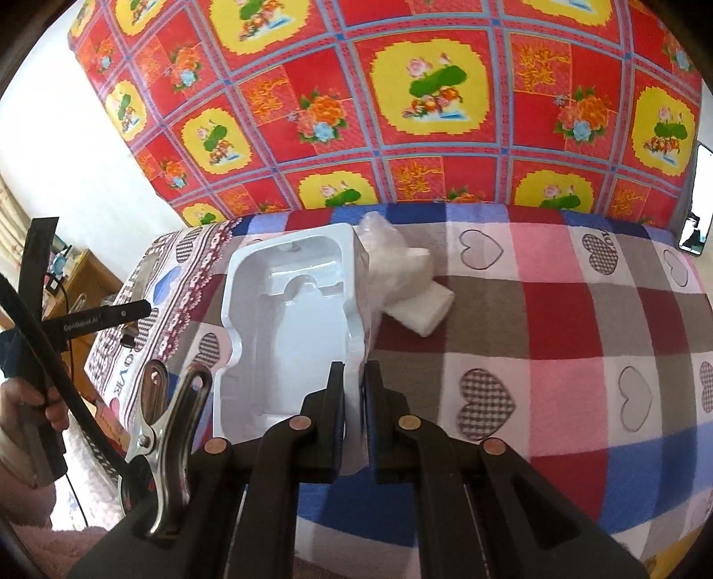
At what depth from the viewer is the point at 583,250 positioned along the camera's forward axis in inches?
8.73

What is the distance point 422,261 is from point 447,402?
116 mm

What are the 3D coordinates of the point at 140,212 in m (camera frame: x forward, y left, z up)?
(0.504, 0.543, 0.218)

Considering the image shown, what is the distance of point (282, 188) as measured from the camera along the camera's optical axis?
0.375 meters

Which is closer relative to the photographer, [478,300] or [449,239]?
[478,300]

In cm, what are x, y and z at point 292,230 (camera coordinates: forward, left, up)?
(37.5, 9.2, 9.7)

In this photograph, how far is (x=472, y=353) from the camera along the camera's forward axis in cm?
21.0

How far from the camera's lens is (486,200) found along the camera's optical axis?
30.5cm

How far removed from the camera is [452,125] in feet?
0.778

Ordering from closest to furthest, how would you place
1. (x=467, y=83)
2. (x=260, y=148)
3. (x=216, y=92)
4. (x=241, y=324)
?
(x=241, y=324) < (x=467, y=83) < (x=216, y=92) < (x=260, y=148)

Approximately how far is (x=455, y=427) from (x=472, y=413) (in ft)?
0.056

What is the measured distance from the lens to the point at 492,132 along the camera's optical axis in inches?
8.94

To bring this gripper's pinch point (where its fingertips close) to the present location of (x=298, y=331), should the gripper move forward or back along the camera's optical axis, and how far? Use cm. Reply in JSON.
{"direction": "forward", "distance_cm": 2.7}

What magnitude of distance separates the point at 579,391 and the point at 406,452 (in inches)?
7.41

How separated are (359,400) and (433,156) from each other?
28.0 centimetres

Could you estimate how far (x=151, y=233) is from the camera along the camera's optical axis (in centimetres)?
57.9

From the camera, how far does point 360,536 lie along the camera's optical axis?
0.478 ft

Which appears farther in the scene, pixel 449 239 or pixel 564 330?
pixel 449 239

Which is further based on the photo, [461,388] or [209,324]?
[209,324]

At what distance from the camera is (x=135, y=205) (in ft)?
1.577

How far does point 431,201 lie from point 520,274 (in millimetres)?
155

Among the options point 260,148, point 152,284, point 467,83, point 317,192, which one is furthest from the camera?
point 152,284

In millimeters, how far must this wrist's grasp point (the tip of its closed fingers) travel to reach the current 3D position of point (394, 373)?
100

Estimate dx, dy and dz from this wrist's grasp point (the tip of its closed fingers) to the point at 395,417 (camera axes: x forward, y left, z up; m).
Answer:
(-0.043, -0.012, -0.003)

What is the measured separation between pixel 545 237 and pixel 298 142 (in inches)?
12.35

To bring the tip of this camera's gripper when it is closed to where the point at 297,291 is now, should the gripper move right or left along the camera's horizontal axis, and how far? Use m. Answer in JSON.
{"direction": "left", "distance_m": 0.037}

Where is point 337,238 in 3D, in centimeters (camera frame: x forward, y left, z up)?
(13.3, 1.0, 3.0)
